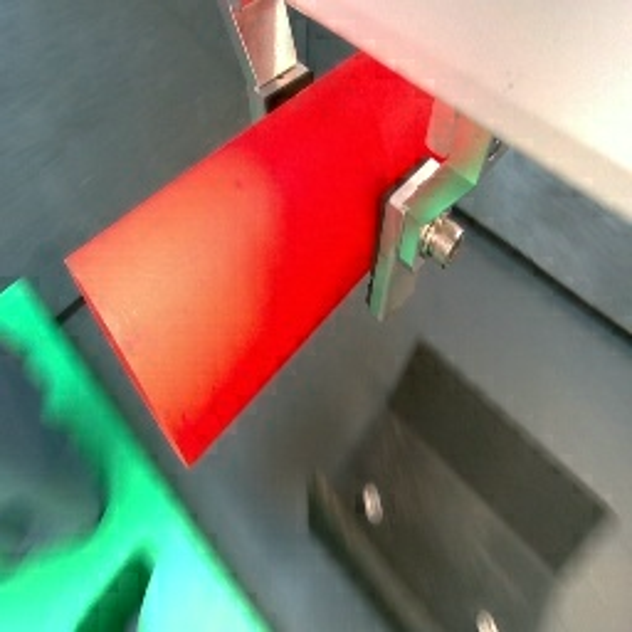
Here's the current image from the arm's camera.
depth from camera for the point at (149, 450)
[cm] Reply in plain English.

I'd estimate 25 cm.

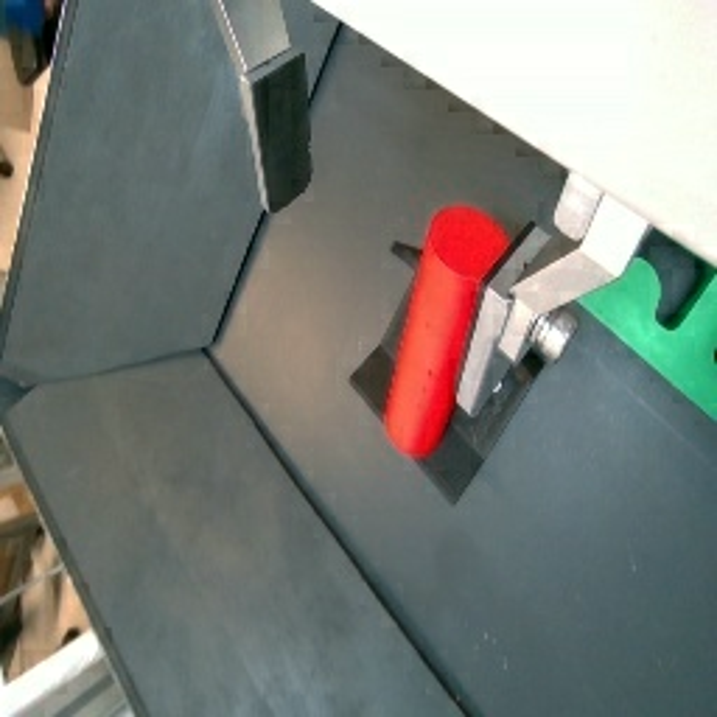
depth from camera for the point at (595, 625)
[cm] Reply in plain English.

I'd estimate 34 cm.

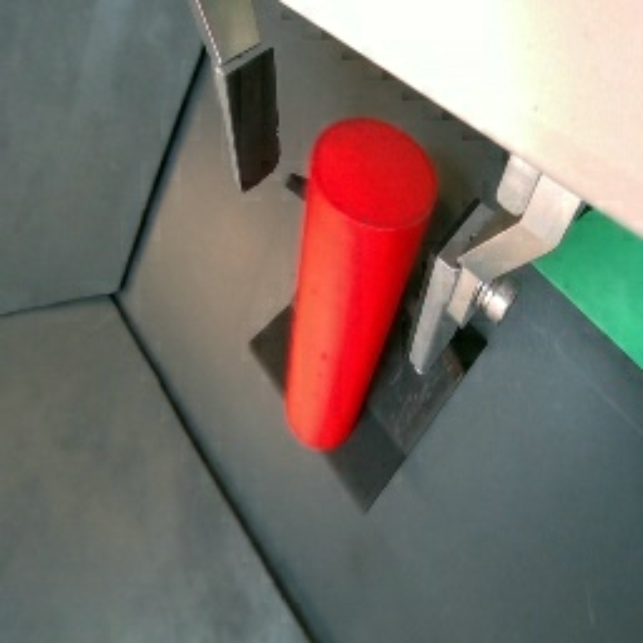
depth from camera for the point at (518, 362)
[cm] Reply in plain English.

I'd estimate 23 cm.

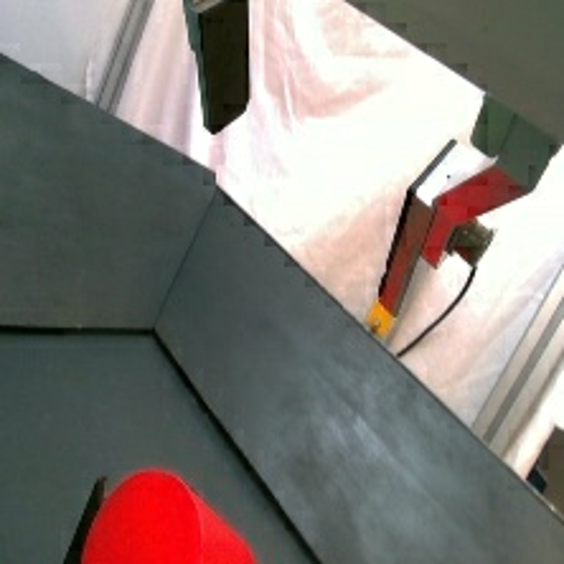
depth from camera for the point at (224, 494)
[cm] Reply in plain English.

I'd estimate 39 cm.

